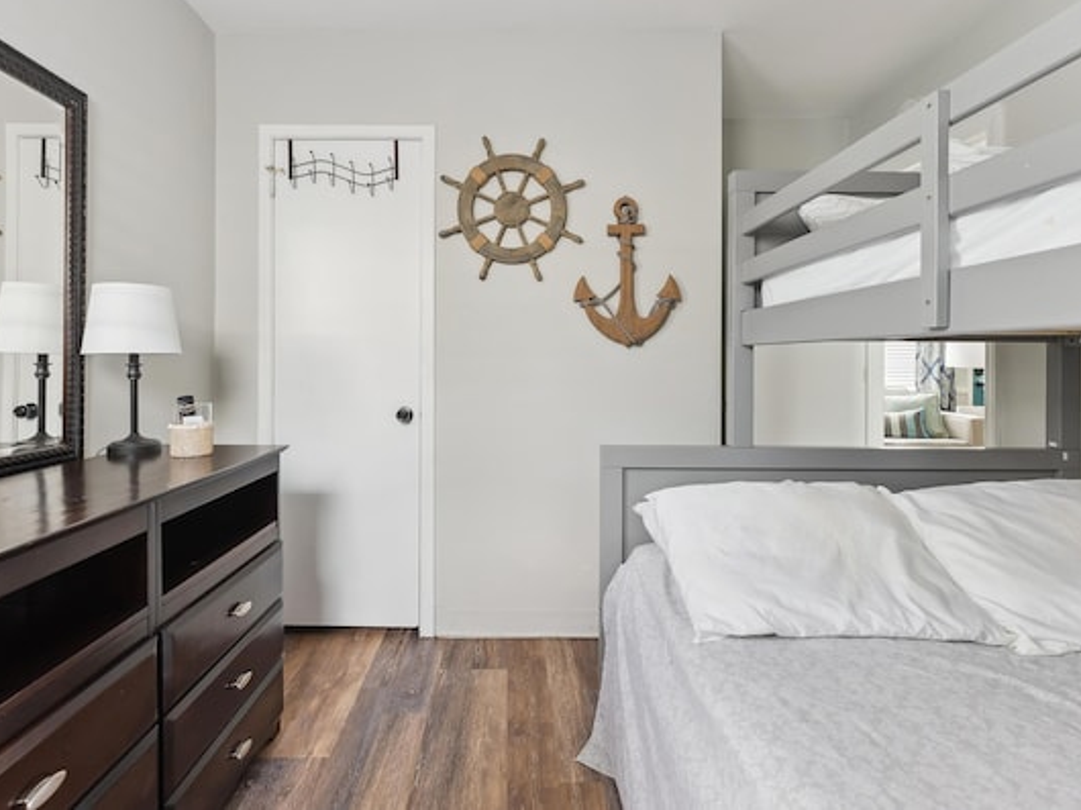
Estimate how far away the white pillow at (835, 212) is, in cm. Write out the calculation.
Edges: (808, 229), (884, 198)
Physical size: about 23.0 cm
Size in pixels = sqrt((884 - 808)^2 + (229 - 198)^2) = 82 px
Focal length: about 630 px
Depth = focal length * physical size / size in pixels = 630 * 23.0 / 82 = 176.7 cm
